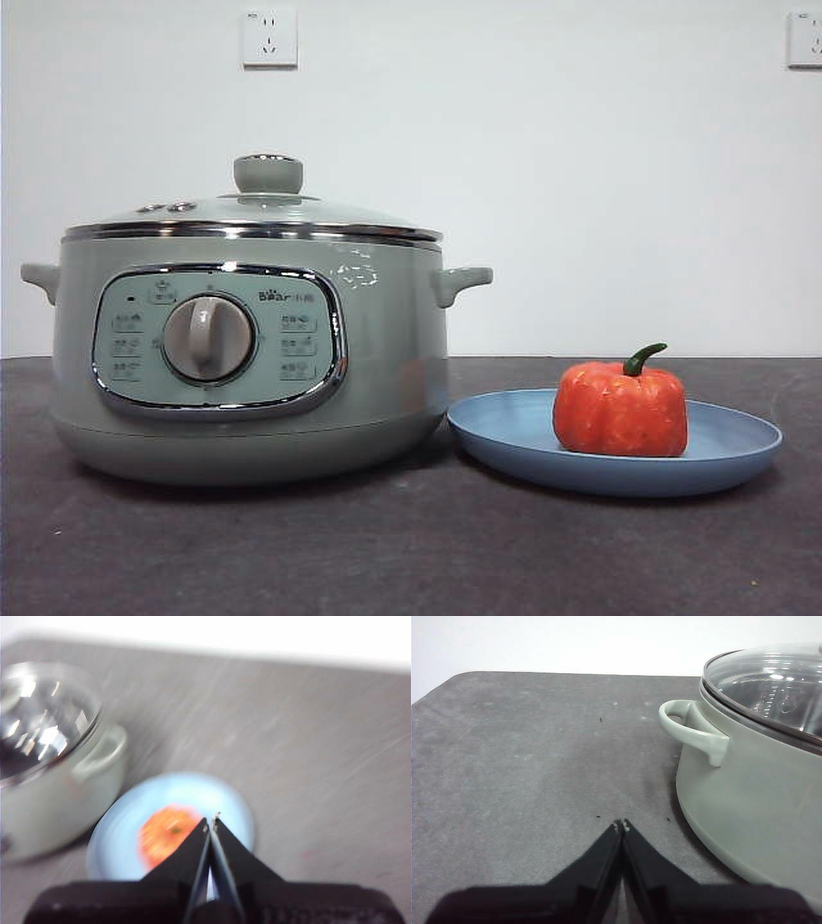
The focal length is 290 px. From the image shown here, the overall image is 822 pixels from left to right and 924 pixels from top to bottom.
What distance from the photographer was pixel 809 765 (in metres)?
0.164

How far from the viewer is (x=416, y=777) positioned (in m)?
0.352

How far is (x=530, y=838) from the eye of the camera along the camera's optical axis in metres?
0.278

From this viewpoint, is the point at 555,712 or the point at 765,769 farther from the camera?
the point at 555,712

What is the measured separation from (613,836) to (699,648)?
732 mm

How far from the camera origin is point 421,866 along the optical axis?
0.813 ft

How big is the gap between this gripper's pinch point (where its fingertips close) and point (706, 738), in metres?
0.102

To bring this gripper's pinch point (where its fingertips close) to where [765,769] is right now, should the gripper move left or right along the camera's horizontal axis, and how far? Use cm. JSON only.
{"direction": "right", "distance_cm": 9.0}

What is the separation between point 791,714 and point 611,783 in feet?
0.717

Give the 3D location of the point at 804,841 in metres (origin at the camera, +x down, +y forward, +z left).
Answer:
(0.044, 0.181, -0.113)

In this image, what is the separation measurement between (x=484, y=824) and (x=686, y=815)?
0.198m

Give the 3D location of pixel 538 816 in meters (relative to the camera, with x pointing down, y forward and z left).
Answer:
(0.047, 0.304, 0.086)

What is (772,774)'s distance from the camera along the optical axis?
0.181m

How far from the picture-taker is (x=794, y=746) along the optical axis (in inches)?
6.51

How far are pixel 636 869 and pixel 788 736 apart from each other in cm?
13.2

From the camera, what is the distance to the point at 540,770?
1.229 ft

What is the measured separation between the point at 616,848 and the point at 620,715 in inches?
17.39

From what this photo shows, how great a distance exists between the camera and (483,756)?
39.7cm

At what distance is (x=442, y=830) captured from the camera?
0.282 m

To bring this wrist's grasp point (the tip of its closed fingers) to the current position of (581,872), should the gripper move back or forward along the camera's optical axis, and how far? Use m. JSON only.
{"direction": "back", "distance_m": 0.048}

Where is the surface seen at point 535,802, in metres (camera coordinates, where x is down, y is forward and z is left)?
(0.036, 0.320, 0.094)

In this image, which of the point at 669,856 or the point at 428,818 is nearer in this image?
the point at 669,856

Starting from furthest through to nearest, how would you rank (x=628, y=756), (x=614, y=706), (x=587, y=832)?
(x=614, y=706), (x=628, y=756), (x=587, y=832)

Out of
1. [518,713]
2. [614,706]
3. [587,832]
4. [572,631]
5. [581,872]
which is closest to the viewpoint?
[581,872]

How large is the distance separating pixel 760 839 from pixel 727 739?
0.238ft

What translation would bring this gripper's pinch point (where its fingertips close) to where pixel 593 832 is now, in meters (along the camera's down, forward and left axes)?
(0.035, 0.153, 0.028)
